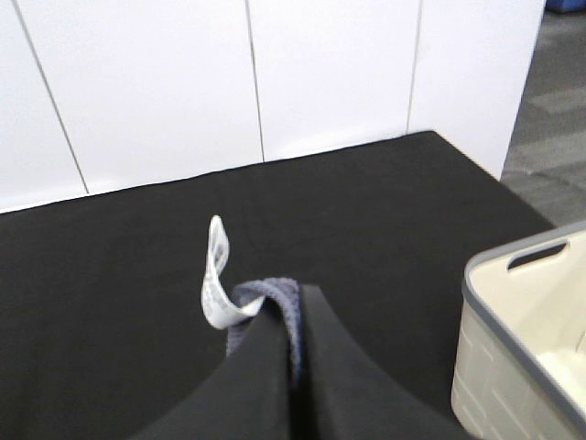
- Is the point at (x=371, y=62) or the point at (x=428, y=213) the nearer one?
- the point at (x=428, y=213)
- Please determine how far apart the point at (x=266, y=27) and the point at (x=111, y=181) are.
- roughly 48.1 cm
- Let me know how far beyond the point at (x=181, y=280) the point at (x=111, y=181) sits along the viewing direction.
- roughly 24.9 cm
